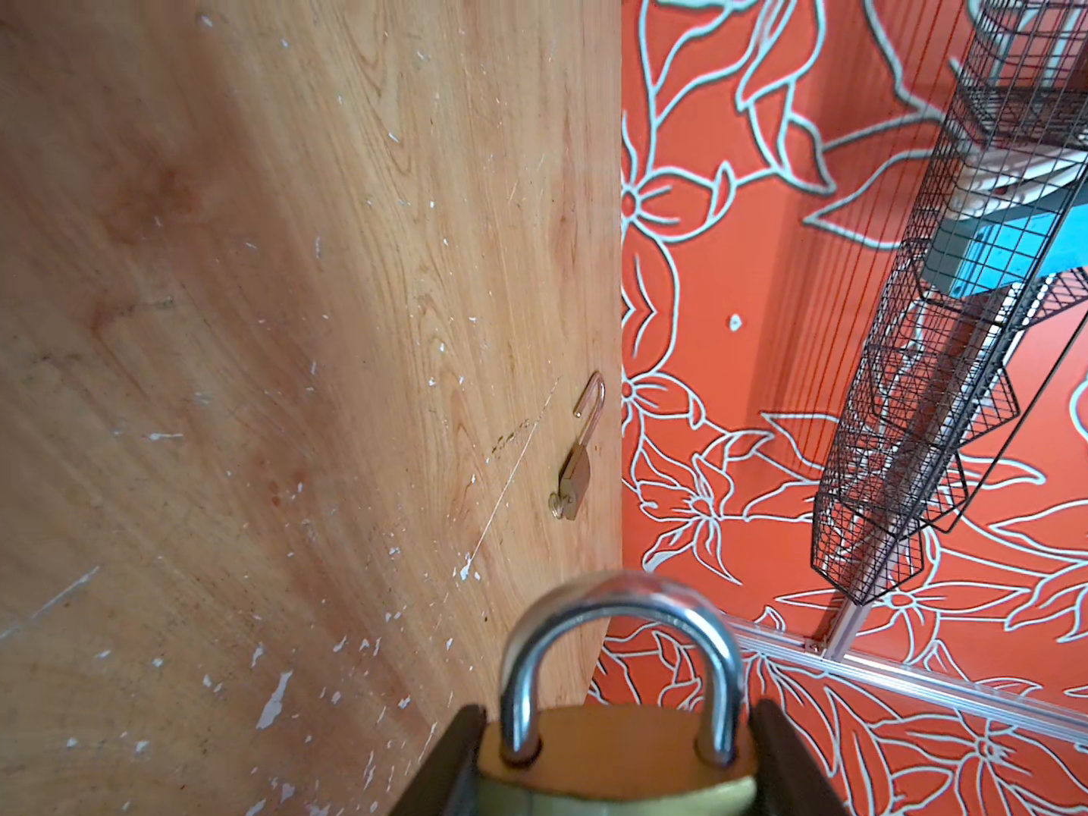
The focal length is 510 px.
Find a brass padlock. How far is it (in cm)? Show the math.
Position in the image: (572, 484)
Endpoints: (561, 518), (600, 374)
Span in the image = sqrt((600 - 561)^2 + (518 - 374)^2) = 149 px
Actual span: about 15.3 cm
Distance = focal length * actual span / span in the image = 510 * 15.3 / 149 = 52.4 cm
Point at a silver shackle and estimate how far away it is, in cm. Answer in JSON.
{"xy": [603, 595], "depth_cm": 7.7}
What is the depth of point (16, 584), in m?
0.12
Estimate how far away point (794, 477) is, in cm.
71.7
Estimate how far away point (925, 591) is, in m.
0.77
